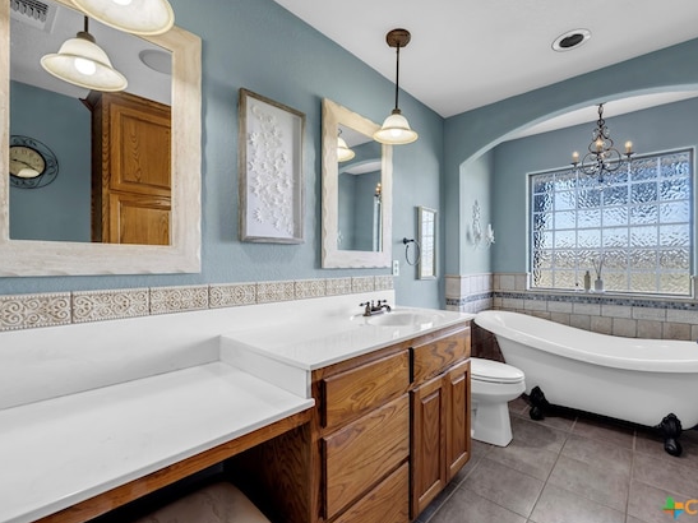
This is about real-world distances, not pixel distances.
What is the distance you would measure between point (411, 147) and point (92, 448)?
8.21ft

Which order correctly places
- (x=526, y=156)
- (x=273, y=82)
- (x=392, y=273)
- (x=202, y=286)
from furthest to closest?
(x=526, y=156), (x=392, y=273), (x=273, y=82), (x=202, y=286)

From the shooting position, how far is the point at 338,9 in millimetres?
1739

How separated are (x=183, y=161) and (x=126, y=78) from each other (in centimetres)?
32

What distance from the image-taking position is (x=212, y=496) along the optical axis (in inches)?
43.3

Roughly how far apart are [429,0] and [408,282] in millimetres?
1750

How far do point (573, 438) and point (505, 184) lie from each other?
2.53 m

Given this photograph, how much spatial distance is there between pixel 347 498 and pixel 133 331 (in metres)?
0.96

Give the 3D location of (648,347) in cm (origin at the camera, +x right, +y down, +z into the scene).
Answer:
(243, 69, 258)

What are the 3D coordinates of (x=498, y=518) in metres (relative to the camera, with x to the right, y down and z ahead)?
(0.73, 1.26, 1.59)

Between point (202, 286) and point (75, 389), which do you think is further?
point (202, 286)

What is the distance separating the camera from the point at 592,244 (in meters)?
3.22

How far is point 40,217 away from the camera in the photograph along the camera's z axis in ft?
3.54

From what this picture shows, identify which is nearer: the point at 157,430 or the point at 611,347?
the point at 157,430

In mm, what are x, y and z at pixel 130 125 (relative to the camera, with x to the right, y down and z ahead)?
(-788, -494, 1242)

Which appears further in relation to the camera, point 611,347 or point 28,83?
point 611,347

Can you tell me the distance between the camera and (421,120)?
274 cm

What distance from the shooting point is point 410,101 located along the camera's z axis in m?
2.62

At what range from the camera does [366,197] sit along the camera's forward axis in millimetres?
2189

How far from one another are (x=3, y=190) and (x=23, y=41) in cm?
46

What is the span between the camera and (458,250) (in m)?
2.96

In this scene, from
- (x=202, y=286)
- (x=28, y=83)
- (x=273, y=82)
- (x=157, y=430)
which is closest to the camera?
(x=157, y=430)

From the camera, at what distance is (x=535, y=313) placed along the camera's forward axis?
3378 millimetres
